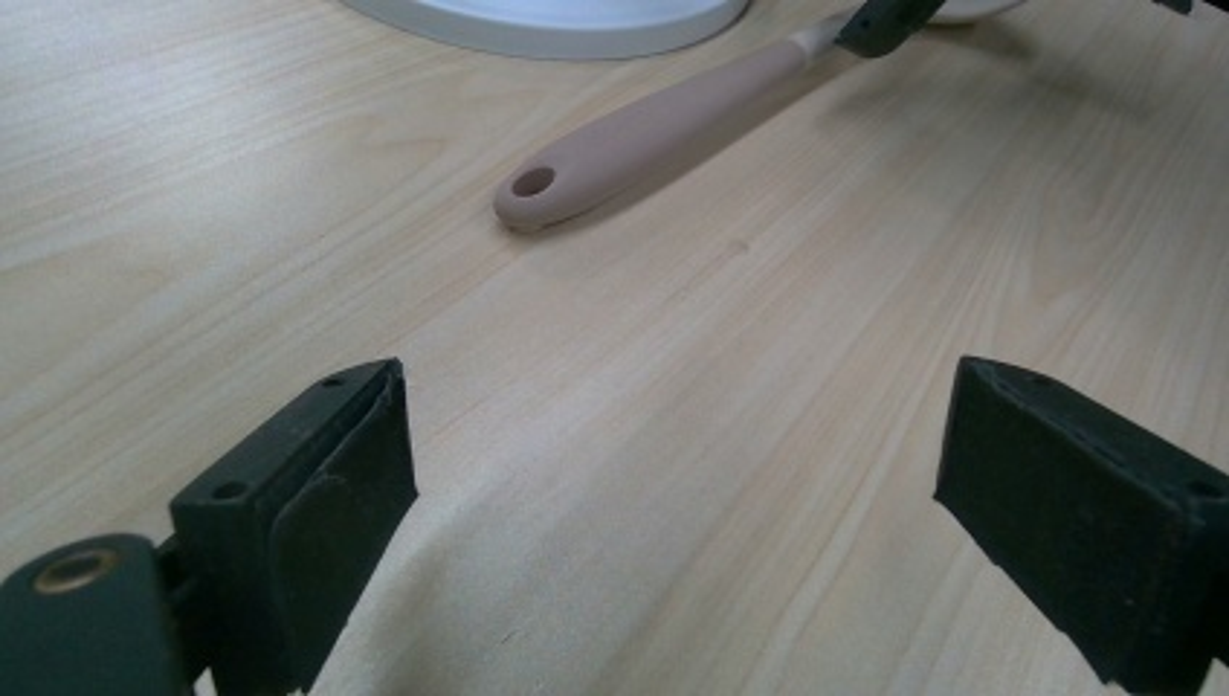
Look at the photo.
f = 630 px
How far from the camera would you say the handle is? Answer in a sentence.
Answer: The estimated depth of the handle from the camera is 182 millimeters.
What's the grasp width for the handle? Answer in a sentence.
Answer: The physical width of the handle comes out to 20 millimeters.
